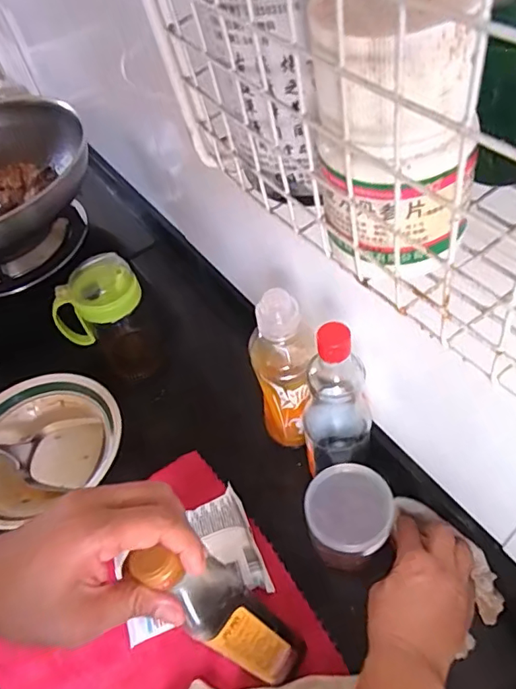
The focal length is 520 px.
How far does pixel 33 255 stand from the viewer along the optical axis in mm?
759

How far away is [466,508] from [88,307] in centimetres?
47.1

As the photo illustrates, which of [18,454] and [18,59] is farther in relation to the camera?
[18,59]

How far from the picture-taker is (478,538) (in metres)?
0.48

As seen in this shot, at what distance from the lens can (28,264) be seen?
0.75 meters

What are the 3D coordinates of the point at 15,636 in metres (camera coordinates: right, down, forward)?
(-0.142, 0.172, 0.306)

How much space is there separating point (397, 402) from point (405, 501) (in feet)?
0.37

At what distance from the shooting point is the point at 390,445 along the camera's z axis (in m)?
0.54

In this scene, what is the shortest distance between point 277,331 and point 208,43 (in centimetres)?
36.4

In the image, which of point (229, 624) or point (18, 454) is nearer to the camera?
point (229, 624)

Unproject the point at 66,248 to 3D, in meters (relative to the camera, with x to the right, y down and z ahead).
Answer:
(-0.269, -0.134, 0.754)

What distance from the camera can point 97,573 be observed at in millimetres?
312

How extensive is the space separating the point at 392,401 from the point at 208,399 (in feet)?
1.28

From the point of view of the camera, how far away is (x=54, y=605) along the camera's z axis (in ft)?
0.99

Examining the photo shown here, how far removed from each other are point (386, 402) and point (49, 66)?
1351mm

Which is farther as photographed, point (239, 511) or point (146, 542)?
point (239, 511)

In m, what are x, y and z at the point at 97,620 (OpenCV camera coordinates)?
(-0.096, 0.166, 0.310)

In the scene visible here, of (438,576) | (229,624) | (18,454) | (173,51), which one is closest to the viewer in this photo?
(173,51)

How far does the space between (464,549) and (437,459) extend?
87 mm

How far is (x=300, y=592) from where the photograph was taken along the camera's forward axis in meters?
0.53

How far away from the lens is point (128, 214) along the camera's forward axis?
100.2 centimetres

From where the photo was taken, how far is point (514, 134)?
11.6cm

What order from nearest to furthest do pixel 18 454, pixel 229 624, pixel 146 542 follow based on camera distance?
1. pixel 146 542
2. pixel 229 624
3. pixel 18 454
